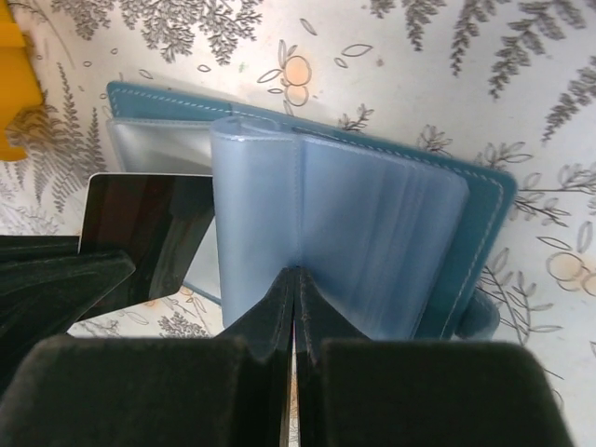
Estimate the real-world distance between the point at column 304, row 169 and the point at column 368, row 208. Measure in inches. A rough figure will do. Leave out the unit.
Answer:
1
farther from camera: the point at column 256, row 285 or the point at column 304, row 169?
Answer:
point at column 256, row 285
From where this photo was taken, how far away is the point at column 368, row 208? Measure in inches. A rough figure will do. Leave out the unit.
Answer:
5
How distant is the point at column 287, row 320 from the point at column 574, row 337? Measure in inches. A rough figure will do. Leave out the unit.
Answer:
4
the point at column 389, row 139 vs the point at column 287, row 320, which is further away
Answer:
point at column 389, row 139
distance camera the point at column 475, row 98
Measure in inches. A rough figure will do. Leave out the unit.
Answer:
4
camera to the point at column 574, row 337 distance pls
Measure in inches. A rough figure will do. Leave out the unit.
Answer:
5
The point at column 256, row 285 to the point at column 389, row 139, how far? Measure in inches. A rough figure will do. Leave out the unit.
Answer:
3
